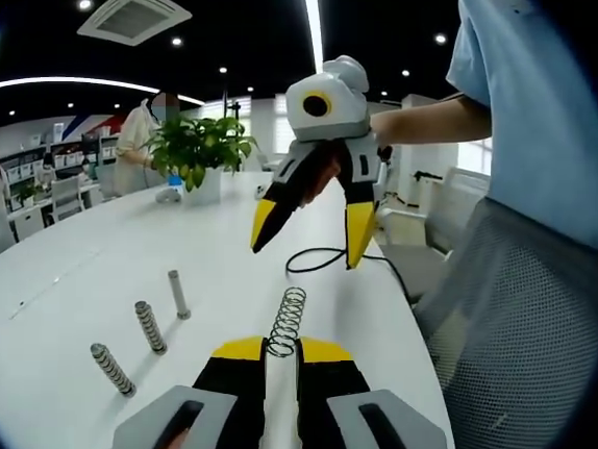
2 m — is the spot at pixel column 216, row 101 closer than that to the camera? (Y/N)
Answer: N
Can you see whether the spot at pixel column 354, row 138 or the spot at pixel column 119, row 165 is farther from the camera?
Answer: spot at pixel column 119, row 165
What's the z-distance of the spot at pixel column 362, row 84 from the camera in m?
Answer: 0.173
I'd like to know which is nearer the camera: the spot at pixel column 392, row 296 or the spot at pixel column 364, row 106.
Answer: spot at pixel column 364, row 106
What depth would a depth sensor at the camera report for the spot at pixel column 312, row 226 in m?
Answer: 0.515
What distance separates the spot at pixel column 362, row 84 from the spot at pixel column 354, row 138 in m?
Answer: 0.055
